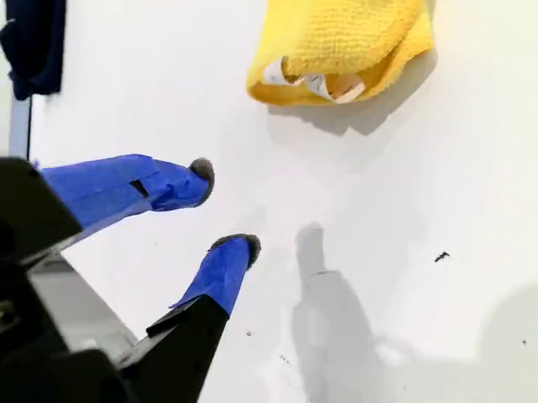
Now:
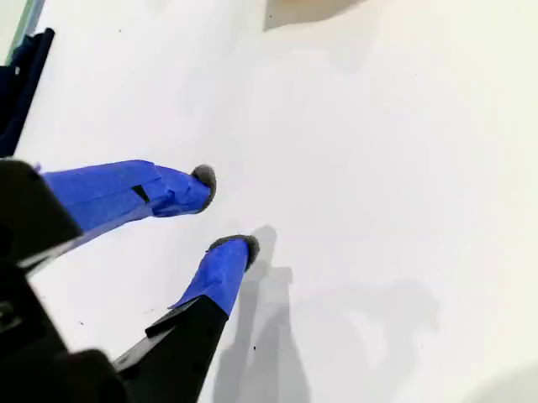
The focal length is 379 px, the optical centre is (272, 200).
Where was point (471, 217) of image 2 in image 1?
out of view
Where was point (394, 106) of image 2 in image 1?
out of view
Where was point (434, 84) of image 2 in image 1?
out of view
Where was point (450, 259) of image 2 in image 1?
out of view
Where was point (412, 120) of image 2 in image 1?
out of view
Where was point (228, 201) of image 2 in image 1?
[451, 180]
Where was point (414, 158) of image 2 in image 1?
out of view
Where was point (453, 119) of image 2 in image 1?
out of view
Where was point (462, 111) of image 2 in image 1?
out of view
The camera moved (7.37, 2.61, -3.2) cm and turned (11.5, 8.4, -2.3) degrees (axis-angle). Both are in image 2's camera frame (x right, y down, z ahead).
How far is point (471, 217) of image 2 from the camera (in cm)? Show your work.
Same point in image 1: out of view, so can't triangulate
Depth by eye ≈ 12.2 cm
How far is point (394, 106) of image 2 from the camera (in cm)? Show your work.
Same point in image 1: out of view, so can't triangulate
Depth by eye ≈ 15.0 cm
